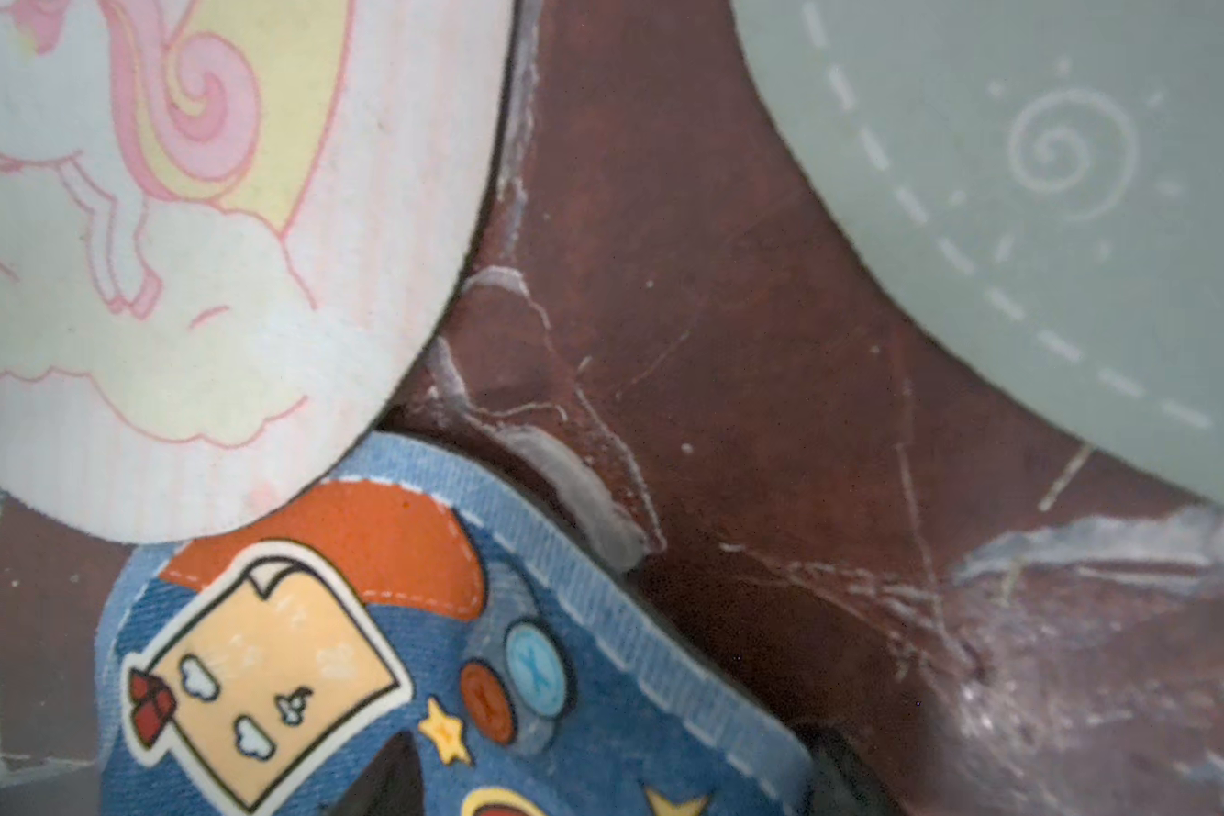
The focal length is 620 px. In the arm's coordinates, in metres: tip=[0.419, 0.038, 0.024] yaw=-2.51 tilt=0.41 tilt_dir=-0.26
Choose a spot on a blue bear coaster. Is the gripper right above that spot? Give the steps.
Blue bear coaster: at (405, 608)
Going straight down, the gripper lands at: (609, 762)
Offset right in the picture ≈ -0.037 m
Offset up in the picture ≈ 0.017 m
Picture right, in the arm's axes = (cos(yaw), sin(yaw)) = (cos(-2.51), sin(-2.51)) = (-0.807, -0.590)
Picture up, in the arm's axes = (-sin(yaw), cos(yaw)) = (0.590, -0.807)
Move = offset right × picture right + offset up × picture up = -0.037 × (-0.807, -0.590) + 0.017 × (0.590, -0.807) = (0.040, 0.008) m
Goal = tip + move = (0.419, 0.038) + (0.040, 0.008) = (0.459, 0.046) m
Length of the move = √(0.040² + 0.008²) = 0.041 m
Lined up (within 0.02 m)? 0.041 ≥ 0.02, so no
